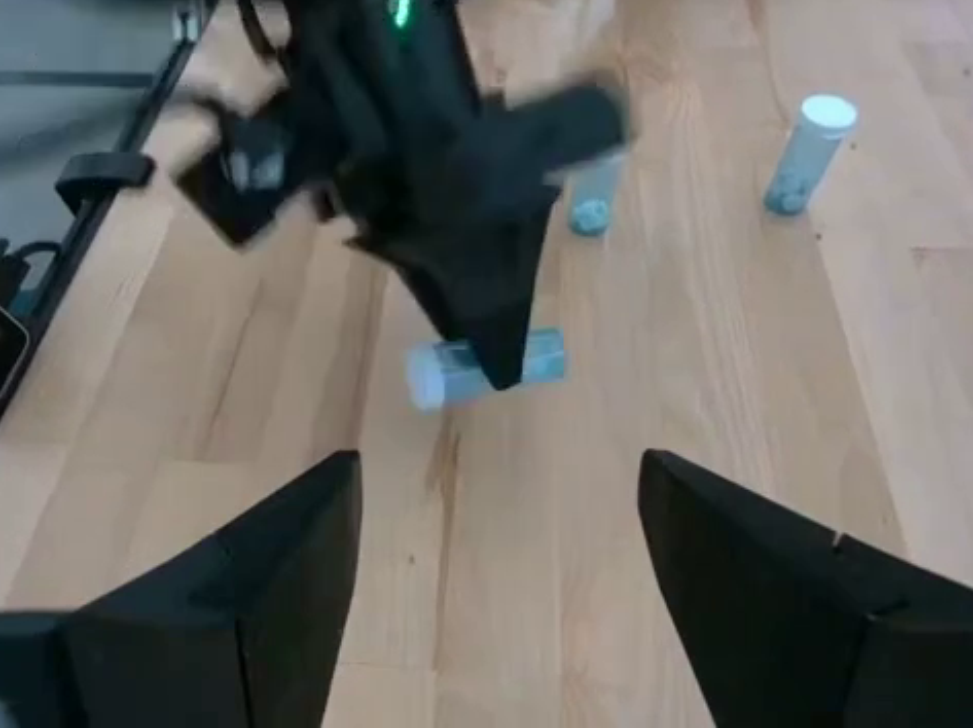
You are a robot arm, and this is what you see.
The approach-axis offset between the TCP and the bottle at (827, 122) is 25.4 cm.
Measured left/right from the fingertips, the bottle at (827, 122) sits 18.4 cm right.
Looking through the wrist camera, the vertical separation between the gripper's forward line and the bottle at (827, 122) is 5.2 cm up.
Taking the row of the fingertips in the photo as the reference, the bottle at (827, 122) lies above it.
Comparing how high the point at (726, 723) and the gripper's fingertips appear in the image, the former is lower.
